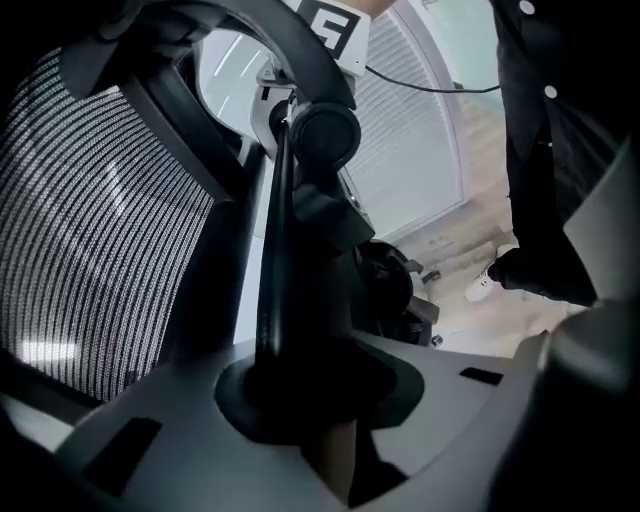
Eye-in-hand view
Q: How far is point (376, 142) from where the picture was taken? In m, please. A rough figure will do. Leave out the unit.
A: 0.53
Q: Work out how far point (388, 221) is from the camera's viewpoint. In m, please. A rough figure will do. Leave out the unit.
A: 0.88
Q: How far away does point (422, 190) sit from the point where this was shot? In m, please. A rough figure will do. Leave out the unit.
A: 0.68
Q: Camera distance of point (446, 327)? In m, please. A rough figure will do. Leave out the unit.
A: 0.66
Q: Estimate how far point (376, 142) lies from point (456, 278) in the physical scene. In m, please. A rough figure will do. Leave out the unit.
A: 0.84
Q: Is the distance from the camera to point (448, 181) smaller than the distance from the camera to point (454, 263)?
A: Yes
